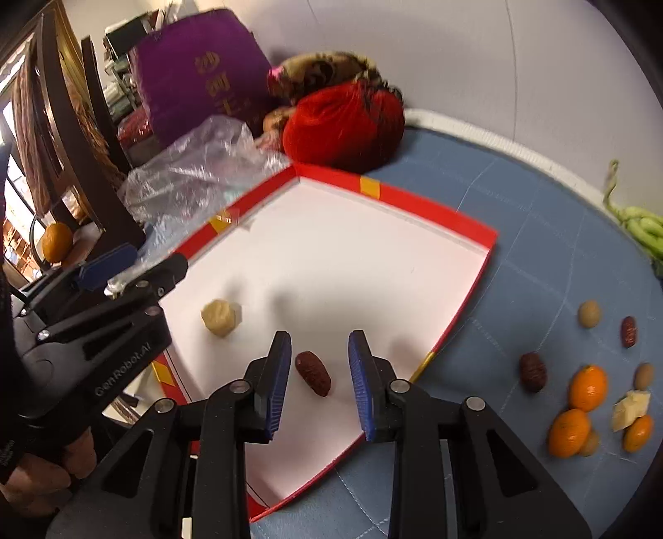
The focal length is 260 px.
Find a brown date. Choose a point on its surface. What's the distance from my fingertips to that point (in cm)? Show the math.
Where the fingertips would meet: pixel (320, 341), depth ≈ 12.9 cm
Brown date: pixel (313, 373), depth ≈ 15.4 cm
Ahead = object depth - fingertip depth = 15.4 - 12.9 = 2.5 cm
Right of the fingertips ≈ -0.4 cm
Down from the fingertips ≈ 2.9 cm
Distance = sqrt(ahead^2 + right^2 + down^2) = sqrt(2.5^2 + (-0.4)^2 + 2.9^2) = 3.8 cm
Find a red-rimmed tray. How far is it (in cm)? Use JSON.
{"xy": [427, 205], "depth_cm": 20.9}
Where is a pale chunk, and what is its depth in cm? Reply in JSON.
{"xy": [221, 317], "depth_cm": 19.5}
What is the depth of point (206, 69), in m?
0.30
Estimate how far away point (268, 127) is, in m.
0.41
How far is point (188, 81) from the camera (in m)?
0.30
